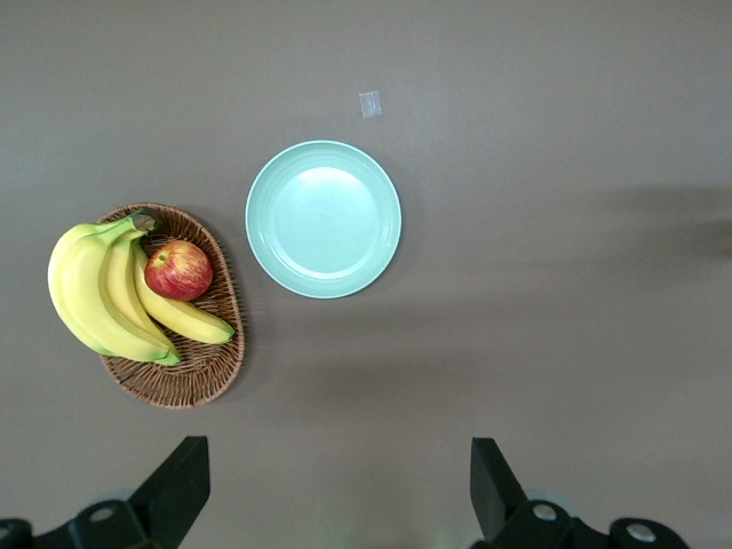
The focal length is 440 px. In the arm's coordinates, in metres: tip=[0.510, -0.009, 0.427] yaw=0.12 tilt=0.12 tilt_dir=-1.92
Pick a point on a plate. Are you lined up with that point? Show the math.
Plate: at (324, 212)
Spot straight below the gripper: (379, 265)
Error right in the image: about -0.070 m
Error up in the image: about 0.069 m
Image right, in the arm's axes = (cos(yaw), sin(yaw)) = (cos(0.12), sin(0.12)) = (0.993, 0.120)
Image up, in the arm's axes = (-sin(yaw), cos(yaw)) = (-0.120, 0.993)
Move = error right * image right + error up * image up = -0.070 * (0.993, 0.120) + 0.069 * (-0.120, 0.993) = (-0.078, 0.060) m
New position = tip + move = (0.510, -0.009) + (-0.078, 0.060) = (0.432, 0.051) m
Length of the move = sqrt((-0.078)^2 + 0.060^2) = 0.098 m
Lined up (within 0.02 m)? 0.098 >= 0.02, so no
